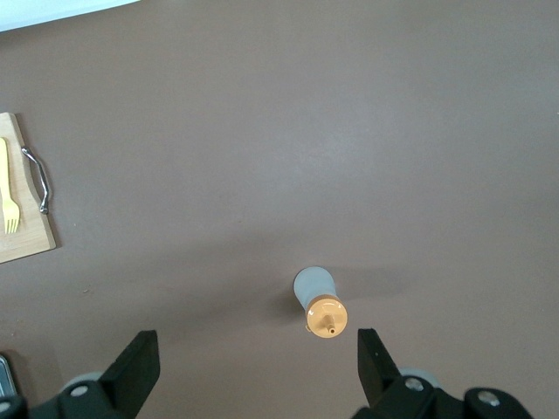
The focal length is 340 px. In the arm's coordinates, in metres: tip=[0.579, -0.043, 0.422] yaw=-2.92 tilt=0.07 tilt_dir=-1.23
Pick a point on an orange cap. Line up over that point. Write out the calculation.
Orange cap: pixel (327, 316)
Spot straight below the gripper: (275, 233)
Offset right in the image ≈ 0.069 m
Offset up in the image ≈ -0.090 m
Image right, in the arm's axes = (cos(yaw), sin(yaw)) = (cos(-2.92), sin(-2.92)) = (-0.976, -0.220)
Image up, in the arm's axes = (-sin(yaw), cos(yaw)) = (0.220, -0.976)
Move = offset right * image right + offset up * image up = 0.069 * (-0.976, -0.220) + (-0.090) * (0.220, -0.976) = (-0.087, 0.073) m
Goal = tip + move = (0.579, -0.043) + (-0.087, 0.073) = (0.492, 0.030) m
Length of the move = sqrt((-0.087)^2 + 0.073^2) = 0.114 m
Lined up already (within 0.02 m)? 0.114 >= 0.02, so no
